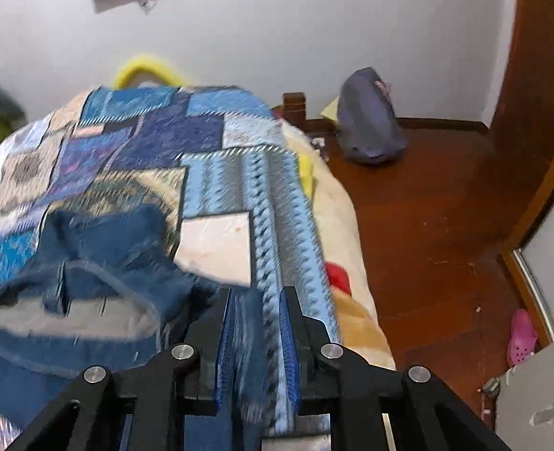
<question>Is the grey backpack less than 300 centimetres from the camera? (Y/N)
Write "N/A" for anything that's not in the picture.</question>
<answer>Y</answer>
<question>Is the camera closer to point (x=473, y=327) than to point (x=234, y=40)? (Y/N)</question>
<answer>Y</answer>
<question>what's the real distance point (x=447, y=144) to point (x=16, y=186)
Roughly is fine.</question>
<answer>approximately 203 centimetres</answer>
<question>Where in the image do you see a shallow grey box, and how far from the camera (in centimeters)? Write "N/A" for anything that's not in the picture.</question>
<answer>N/A</answer>
